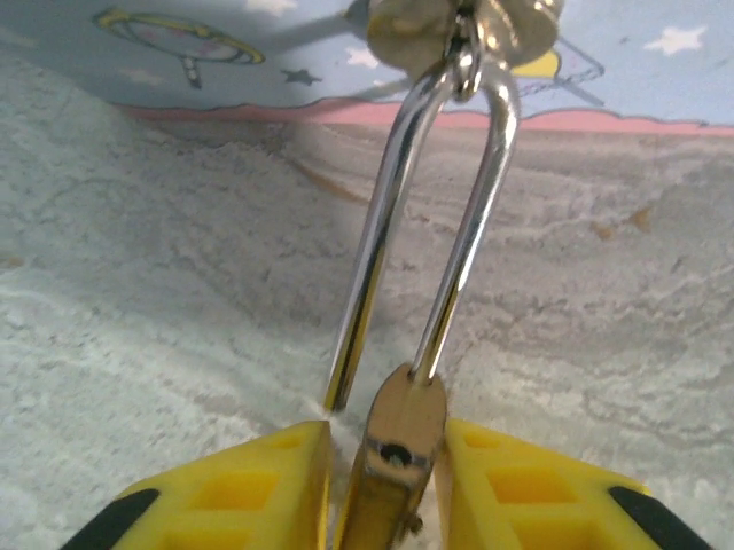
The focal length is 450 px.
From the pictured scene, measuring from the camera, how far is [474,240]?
0.078m

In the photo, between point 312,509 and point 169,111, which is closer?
point 312,509

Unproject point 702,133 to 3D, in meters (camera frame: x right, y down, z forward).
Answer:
(0.065, -0.028, 0.088)

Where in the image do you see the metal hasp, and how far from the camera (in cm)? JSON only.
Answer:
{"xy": [505, 21], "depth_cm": 6.3}

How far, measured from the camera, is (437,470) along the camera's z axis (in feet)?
0.283

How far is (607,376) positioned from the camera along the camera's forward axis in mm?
91

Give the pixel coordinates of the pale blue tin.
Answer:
[172,52]

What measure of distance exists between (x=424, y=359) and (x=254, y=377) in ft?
0.135

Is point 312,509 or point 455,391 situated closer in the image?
point 312,509

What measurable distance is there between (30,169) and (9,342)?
4.4cm

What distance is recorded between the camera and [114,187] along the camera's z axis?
0.356 feet

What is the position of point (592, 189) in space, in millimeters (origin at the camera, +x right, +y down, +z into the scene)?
(45, -18, 91)

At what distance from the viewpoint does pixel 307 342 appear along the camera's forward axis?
10.1 cm

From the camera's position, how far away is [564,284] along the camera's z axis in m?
0.092

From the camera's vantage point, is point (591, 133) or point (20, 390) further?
point (20, 390)

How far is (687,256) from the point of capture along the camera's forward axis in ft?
0.291

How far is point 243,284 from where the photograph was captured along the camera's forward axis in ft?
0.339

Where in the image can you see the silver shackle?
(468,219)

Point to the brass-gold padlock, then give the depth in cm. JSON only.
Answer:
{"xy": [398, 441], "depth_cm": 8.1}

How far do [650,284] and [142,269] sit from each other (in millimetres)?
113

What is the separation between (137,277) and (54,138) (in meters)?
0.042
